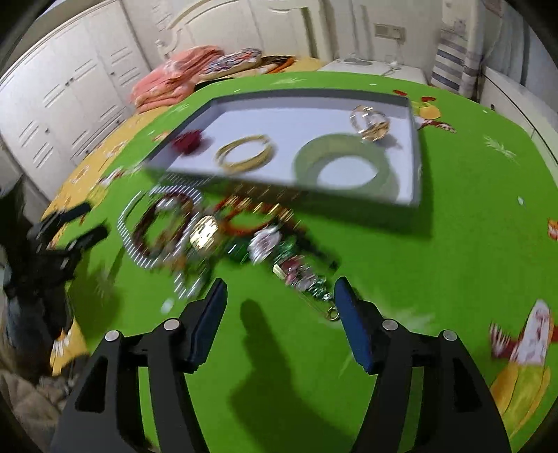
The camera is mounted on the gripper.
Q1. How much distance separates the camera from point <120, 267>? (Unit: centimeters)
A1. 18

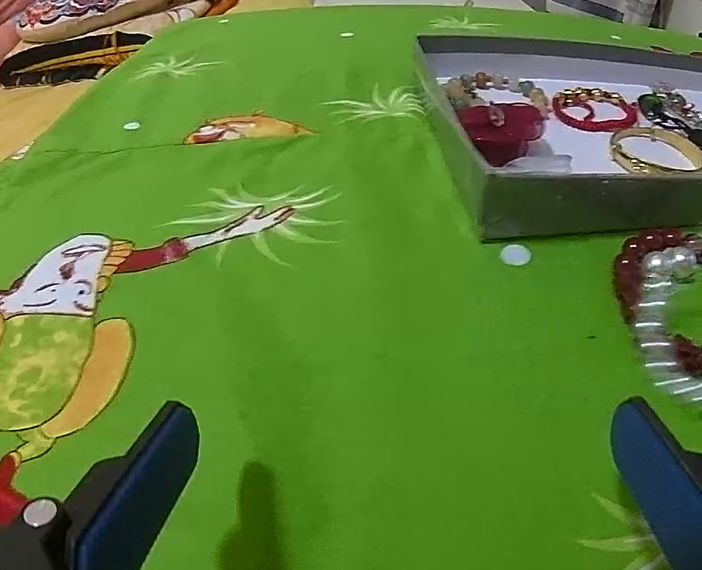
Q2. How much distance separates the camera from point <487, 210>? (Unit: centimeters)
A2. 19

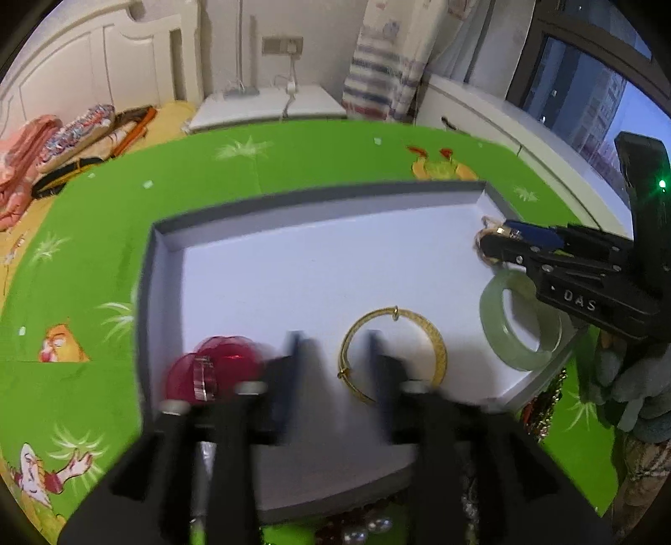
Q3. How much distance separates the camera from point <158, 450>? (Unit: centimeters)
A3. 5

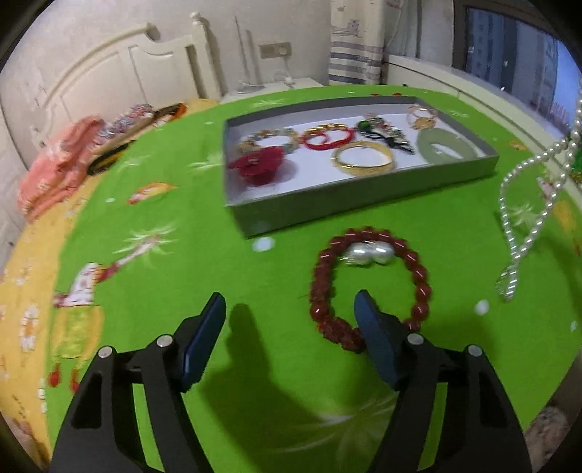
Q4. How much distance separates the camera from point <283, 191>? (Unit: centimeters)
A4. 19

